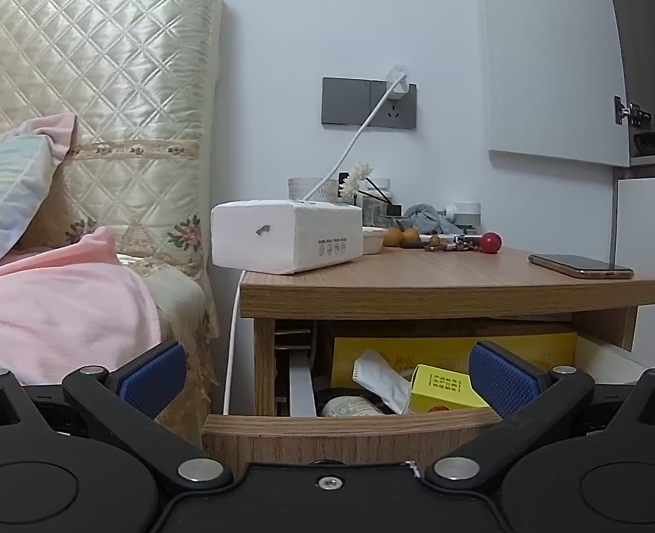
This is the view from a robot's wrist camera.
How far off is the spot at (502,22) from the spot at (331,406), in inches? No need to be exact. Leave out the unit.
30
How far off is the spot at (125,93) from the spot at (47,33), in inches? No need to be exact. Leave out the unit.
8
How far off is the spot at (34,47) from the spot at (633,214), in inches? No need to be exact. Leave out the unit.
46
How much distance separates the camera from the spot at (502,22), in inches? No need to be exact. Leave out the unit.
28
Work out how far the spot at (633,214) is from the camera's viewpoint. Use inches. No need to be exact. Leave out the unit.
29
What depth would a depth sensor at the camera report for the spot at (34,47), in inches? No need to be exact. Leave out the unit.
21
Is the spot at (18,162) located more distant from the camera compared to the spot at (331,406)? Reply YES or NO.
YES.
